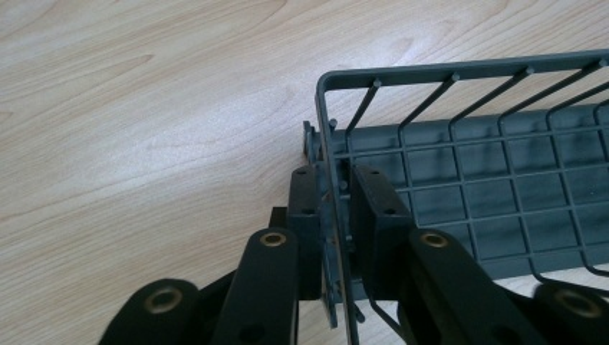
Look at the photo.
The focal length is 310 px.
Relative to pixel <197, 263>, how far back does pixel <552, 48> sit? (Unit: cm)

3.9cm

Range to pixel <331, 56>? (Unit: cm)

21.3cm

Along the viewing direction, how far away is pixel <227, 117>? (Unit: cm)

20.2cm

